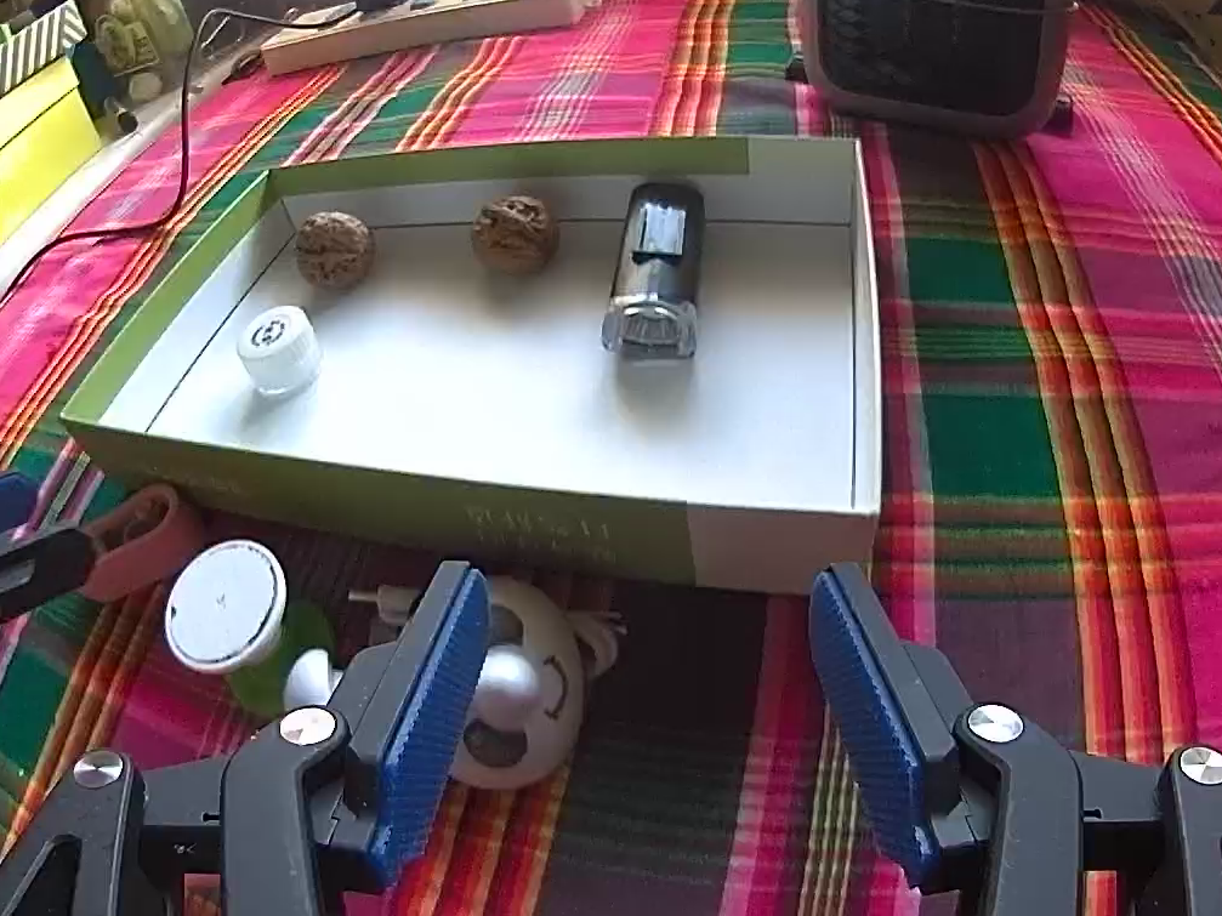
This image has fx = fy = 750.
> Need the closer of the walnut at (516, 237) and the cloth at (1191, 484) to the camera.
the cloth
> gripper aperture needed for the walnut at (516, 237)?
roughly 1.2 inches
